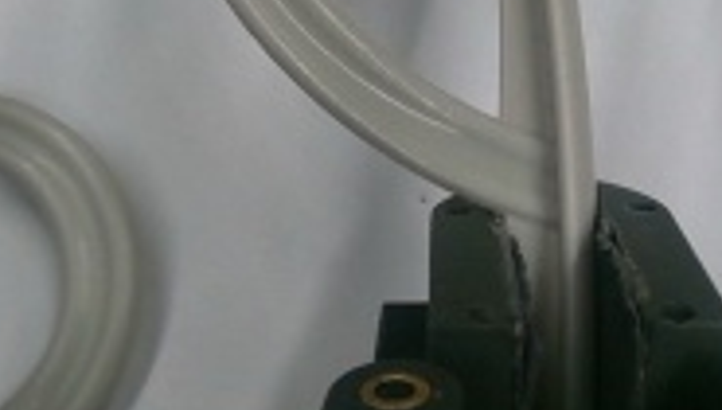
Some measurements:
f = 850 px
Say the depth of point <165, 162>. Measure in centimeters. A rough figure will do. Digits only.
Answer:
15
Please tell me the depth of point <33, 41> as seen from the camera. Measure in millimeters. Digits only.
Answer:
158
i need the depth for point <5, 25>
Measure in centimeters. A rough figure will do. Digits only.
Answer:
16
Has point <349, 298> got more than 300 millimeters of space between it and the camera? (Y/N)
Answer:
N
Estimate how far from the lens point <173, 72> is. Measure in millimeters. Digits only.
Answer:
154
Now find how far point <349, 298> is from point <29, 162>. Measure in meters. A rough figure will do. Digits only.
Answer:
0.06
